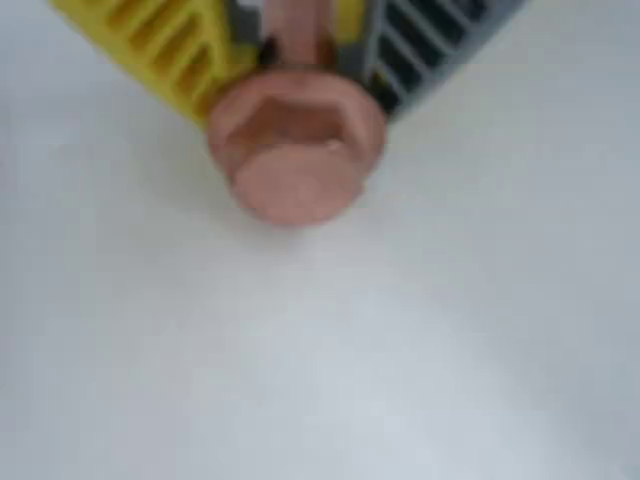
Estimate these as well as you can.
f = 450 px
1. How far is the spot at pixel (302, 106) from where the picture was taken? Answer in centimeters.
I'd say 8.1 cm.
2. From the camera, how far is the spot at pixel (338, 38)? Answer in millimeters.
The depth is 86 mm.
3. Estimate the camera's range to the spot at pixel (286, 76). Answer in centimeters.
The depth is 8.0 cm.
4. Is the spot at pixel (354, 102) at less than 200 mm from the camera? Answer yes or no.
Yes.
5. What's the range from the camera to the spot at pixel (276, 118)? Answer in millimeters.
Roughly 81 mm.
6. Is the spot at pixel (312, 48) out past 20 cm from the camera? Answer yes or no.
No.
